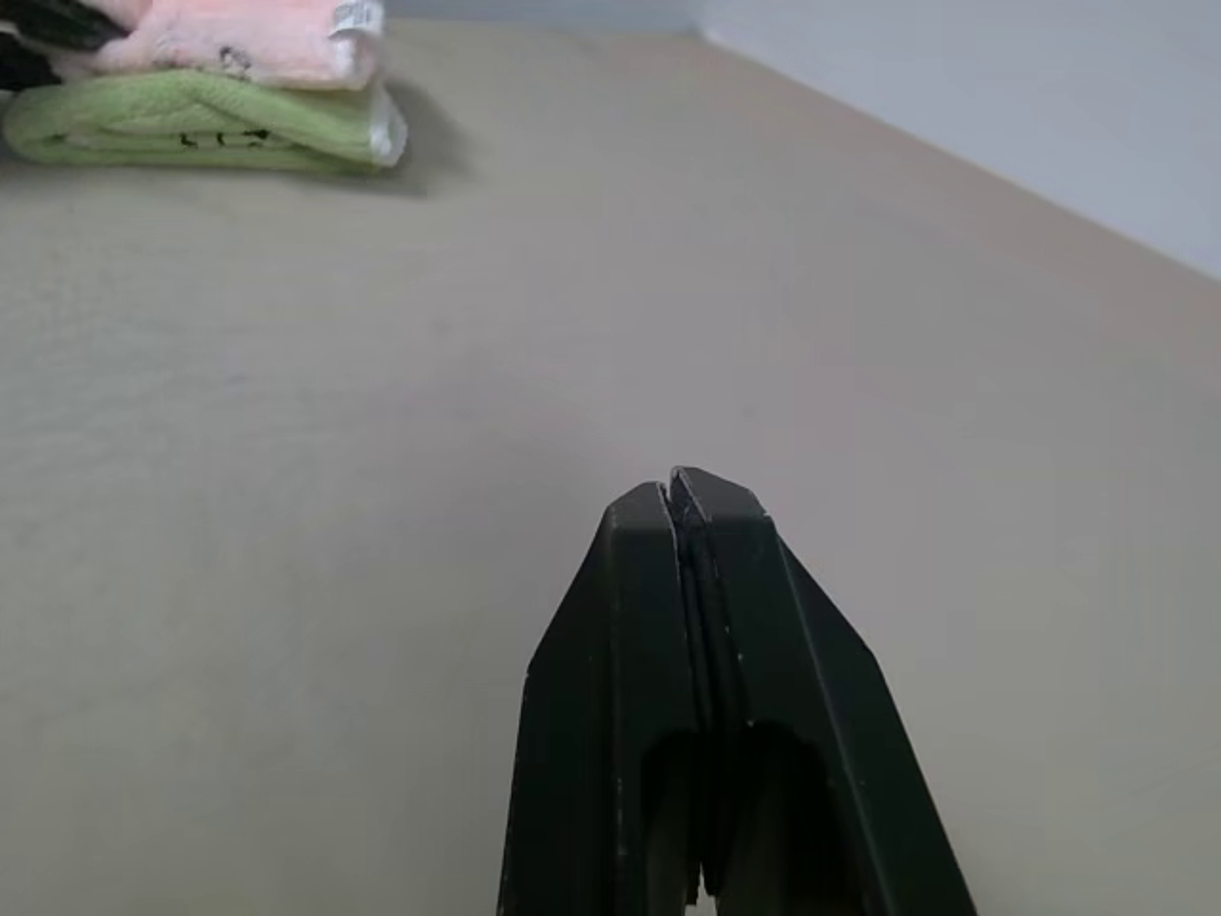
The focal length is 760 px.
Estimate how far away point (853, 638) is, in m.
0.068
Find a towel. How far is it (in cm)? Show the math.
Position in the image: (176, 115)
Edge pixels: (204, 164), (206, 74)
Size in pixels = √((206 − 204)² + (164 − 74)²) = 90 px
Real size ≈ 4.0 cm
Distance = focal length × real size / size in pixels = 760 × 4.0 / 90 = 33.8 cm
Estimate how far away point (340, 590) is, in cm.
18.3
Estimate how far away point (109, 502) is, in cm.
19.8
